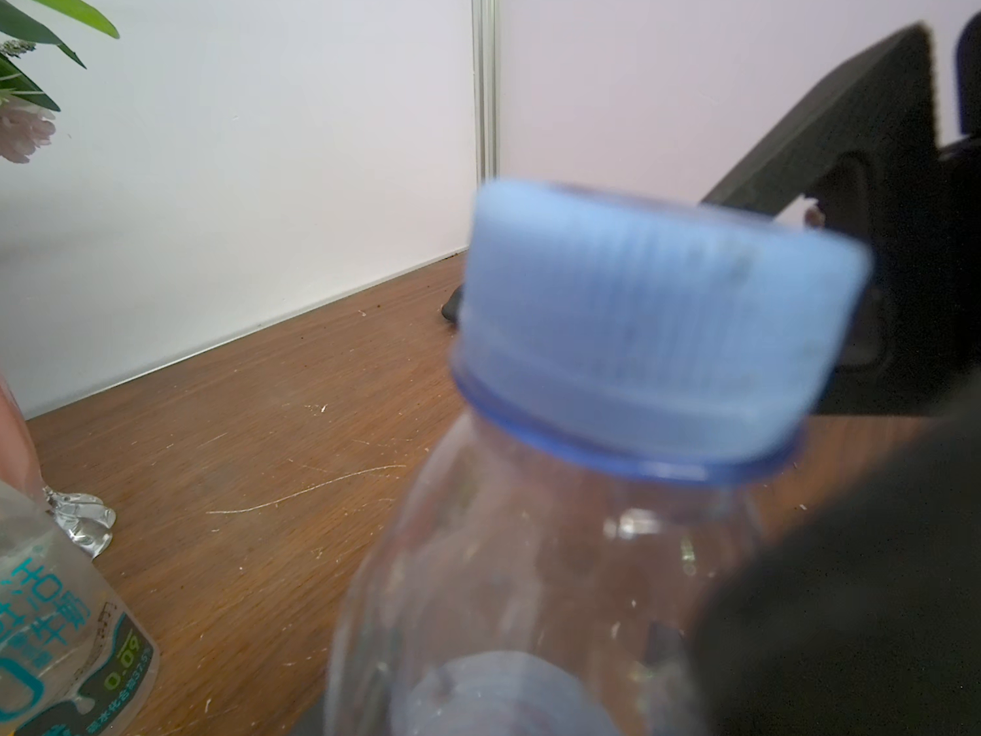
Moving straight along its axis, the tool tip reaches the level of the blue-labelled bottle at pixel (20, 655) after 1.8 in.
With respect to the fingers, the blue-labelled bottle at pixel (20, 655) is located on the left.
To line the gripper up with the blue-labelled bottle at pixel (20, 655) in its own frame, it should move 7.5 in left and 3.0 in down.
